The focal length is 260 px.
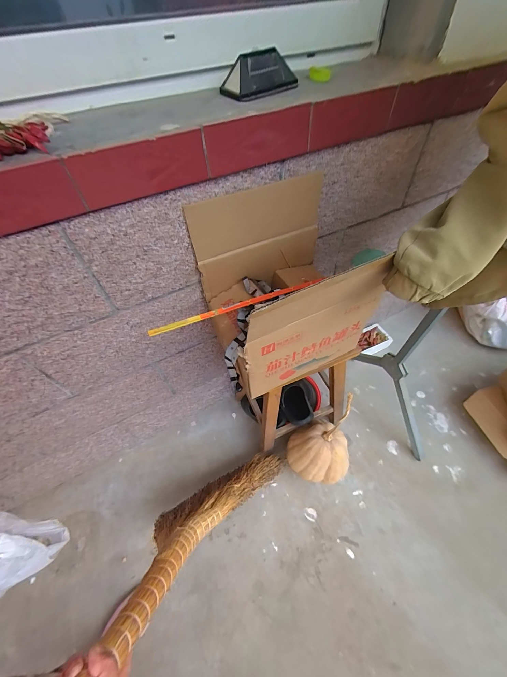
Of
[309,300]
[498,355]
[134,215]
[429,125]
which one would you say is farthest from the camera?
[498,355]

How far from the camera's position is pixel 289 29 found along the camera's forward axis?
19.74 inches

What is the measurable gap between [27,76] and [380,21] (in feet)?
2.31

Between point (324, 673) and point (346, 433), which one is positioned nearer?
point (324, 673)

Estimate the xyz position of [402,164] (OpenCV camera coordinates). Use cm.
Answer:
(35.6, -41.3, 62.5)

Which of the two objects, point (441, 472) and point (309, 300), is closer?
point (309, 300)

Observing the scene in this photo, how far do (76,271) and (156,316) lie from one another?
0.18m

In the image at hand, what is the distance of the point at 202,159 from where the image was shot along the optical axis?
16.41 inches

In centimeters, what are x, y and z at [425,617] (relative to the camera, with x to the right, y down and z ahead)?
(44.2, 71.3, 67.1)

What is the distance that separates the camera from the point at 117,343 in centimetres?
60.5

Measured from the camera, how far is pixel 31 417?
650 mm

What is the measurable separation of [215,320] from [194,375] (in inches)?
11.75

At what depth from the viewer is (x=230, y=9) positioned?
43.4 cm

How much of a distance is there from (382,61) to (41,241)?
29.16 inches

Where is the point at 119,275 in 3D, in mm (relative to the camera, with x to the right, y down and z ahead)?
(-255, -119, 500)

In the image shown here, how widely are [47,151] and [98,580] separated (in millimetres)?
1045

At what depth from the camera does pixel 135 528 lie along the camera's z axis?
83.7 cm

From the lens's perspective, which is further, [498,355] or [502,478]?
[498,355]

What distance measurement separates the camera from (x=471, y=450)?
2.995ft

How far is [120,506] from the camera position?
87.2 cm

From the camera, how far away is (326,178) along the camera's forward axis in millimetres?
557

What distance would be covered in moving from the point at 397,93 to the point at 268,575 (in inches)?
46.39

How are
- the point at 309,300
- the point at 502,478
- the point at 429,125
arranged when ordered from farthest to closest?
1. the point at 502,478
2. the point at 429,125
3. the point at 309,300
